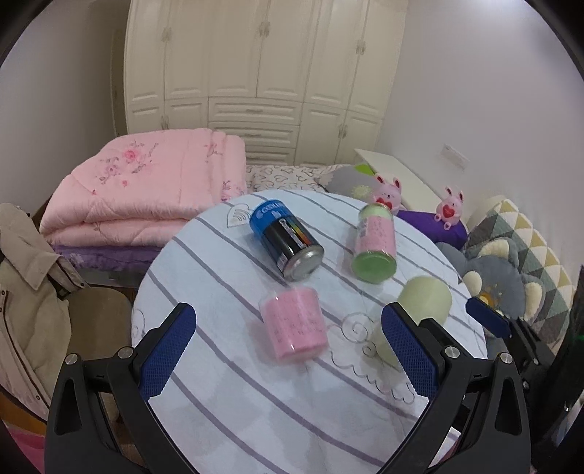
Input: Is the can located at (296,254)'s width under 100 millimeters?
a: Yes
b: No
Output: a
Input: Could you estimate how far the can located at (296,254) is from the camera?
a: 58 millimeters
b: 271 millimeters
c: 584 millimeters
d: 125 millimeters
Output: b
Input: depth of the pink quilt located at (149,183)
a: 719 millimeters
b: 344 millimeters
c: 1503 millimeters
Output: a
